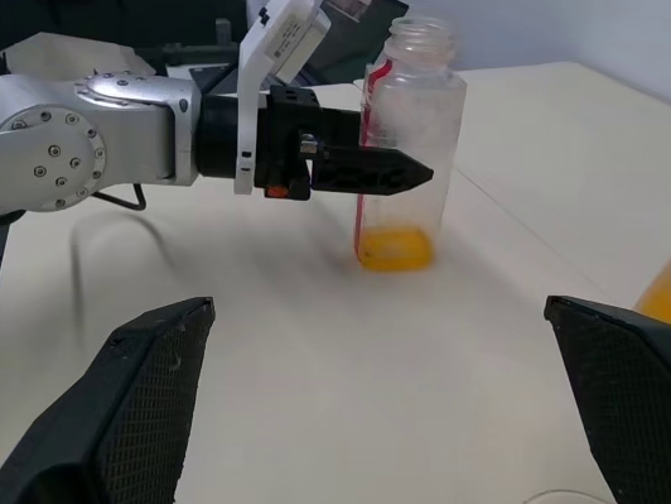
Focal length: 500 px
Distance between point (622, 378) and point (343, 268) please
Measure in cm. 27.7 cm
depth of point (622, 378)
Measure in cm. 7.8 cm
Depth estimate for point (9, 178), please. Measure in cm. 24.9 cm
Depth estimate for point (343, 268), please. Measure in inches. 13.8 in
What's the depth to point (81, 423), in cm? 5.9 cm
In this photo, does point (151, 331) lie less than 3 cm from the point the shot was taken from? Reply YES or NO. NO
